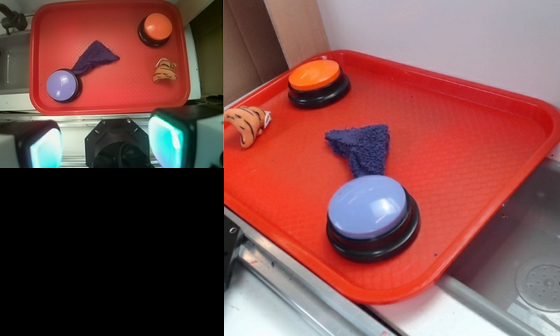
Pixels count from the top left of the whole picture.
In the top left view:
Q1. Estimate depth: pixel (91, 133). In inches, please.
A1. roughly 10.8 inches

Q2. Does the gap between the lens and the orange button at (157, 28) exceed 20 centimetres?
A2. yes

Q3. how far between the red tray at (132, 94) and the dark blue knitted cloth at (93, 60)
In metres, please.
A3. roughly 0.133 metres

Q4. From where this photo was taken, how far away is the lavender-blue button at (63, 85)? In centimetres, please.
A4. roughly 26.8 centimetres

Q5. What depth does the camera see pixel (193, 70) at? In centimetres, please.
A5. roughly 30.8 centimetres

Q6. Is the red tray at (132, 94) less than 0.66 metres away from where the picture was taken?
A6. yes

